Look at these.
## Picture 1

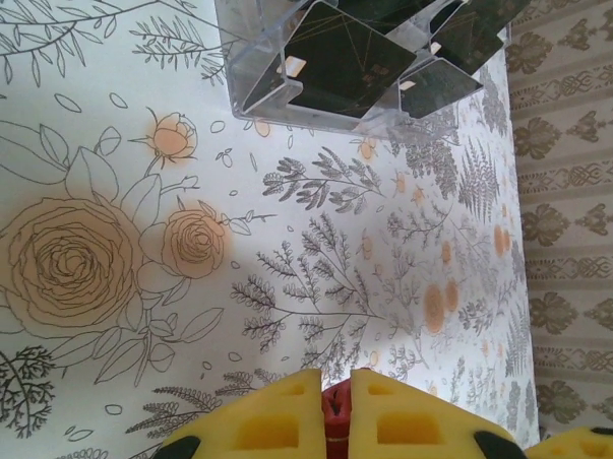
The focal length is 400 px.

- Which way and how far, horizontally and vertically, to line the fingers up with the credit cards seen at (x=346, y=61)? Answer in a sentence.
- Aligning the claw with the credit cards seen at (x=346, y=61) in the tool frame takes 0.5 cm to the right and 6.9 cm up.
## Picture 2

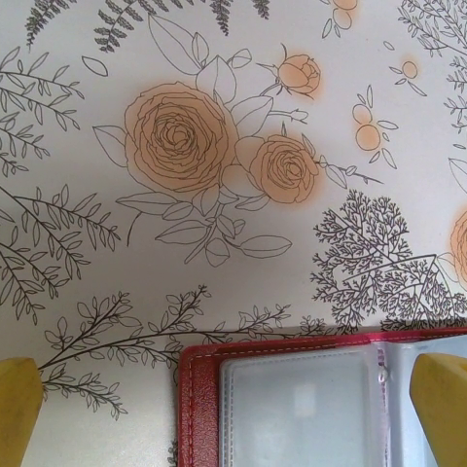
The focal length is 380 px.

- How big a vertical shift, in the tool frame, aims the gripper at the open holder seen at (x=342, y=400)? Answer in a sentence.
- The vertical component of the open holder seen at (x=342, y=400)'s offset from the gripper axis, in the wrist image, is 4.8 cm down.
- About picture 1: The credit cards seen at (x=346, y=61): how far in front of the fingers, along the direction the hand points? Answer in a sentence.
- Counting only the direction the gripper points, the credit cards seen at (x=346, y=61) are ahead of the jaw tips by 12.3 cm.
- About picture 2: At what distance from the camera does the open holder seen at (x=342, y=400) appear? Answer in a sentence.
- The open holder seen at (x=342, y=400) appears at a camera distance of 14.3 cm.
